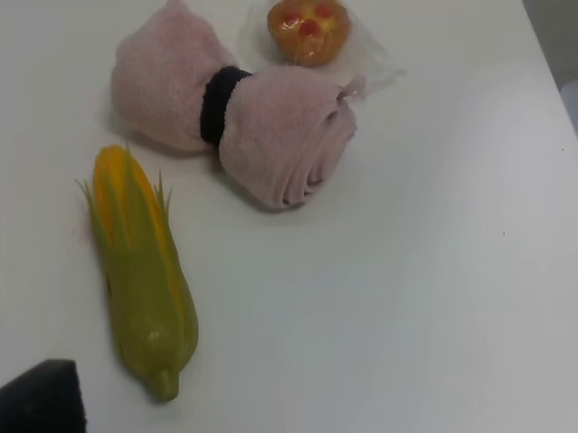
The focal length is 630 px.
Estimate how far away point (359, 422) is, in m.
0.381
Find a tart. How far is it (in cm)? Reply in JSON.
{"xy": [308, 29], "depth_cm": 53.4}
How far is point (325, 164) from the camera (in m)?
0.449
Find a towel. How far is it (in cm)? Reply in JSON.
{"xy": [239, 115], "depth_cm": 43.3}
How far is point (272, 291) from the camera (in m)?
0.431
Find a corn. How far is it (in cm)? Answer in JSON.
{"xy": [140, 271], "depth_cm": 38.8}
